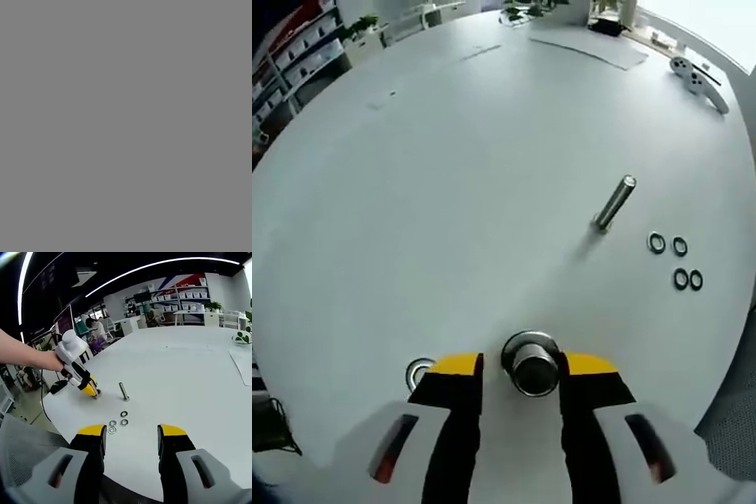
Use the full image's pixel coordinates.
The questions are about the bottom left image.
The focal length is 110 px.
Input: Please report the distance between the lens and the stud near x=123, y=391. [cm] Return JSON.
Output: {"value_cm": 30.1}
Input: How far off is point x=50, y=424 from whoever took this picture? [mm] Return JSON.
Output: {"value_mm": 1355}
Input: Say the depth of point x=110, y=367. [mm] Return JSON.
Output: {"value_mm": 531}
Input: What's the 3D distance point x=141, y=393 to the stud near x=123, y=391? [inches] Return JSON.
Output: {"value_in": 2.2}
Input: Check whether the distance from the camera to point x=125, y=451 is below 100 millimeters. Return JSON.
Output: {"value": false}
